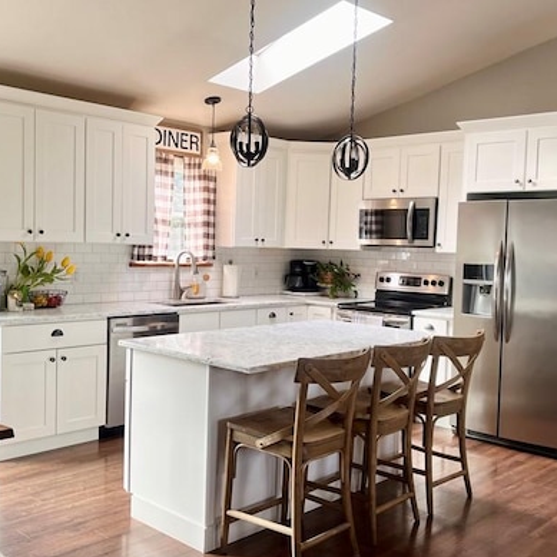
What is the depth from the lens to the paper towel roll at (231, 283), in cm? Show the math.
Opposite edges: (231, 264), (230, 298)
Physical size parallel to the image plane ≈ 30.9 cm
Size in the image = √((231 - 230)² + (298 - 264)²) = 34 px
Focal length ≈ 690 px
Depth = focal length × physical size / size in the image = 690 × 30.9 / 34 = 627.1 cm
